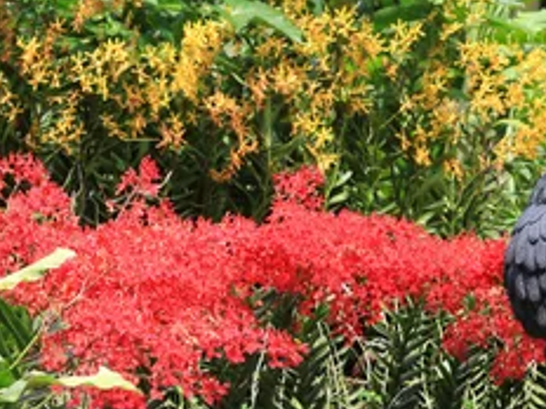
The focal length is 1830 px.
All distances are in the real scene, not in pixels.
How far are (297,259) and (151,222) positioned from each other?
1.97ft

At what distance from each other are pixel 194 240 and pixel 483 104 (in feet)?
6.58

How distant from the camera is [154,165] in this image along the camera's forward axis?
684 centimetres

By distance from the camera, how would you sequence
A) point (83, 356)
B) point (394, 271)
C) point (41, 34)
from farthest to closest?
point (41, 34)
point (394, 271)
point (83, 356)

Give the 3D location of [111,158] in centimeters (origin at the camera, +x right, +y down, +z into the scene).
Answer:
(-64, -18, 742)

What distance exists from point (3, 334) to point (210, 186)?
2116mm

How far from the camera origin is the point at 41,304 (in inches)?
211

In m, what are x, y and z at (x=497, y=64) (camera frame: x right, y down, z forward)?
(0.96, -0.60, 7.79)

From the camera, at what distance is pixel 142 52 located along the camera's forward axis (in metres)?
7.47

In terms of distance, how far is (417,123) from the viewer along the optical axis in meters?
7.84

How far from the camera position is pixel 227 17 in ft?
24.5

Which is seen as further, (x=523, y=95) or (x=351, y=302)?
(x=523, y=95)

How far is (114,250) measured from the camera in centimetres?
576

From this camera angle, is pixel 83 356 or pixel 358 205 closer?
pixel 83 356

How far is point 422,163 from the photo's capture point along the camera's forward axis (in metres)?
7.66

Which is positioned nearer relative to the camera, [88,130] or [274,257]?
[274,257]

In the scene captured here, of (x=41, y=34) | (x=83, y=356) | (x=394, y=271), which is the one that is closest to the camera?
(x=83, y=356)

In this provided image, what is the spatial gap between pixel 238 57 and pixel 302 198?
0.93m

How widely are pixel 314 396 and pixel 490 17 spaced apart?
2.63m

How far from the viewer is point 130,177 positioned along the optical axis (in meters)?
6.54

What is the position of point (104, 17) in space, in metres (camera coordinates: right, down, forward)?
(-0.70, -0.78, 7.69)

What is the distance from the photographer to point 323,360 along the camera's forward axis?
687 centimetres

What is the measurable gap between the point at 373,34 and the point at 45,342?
3027 millimetres
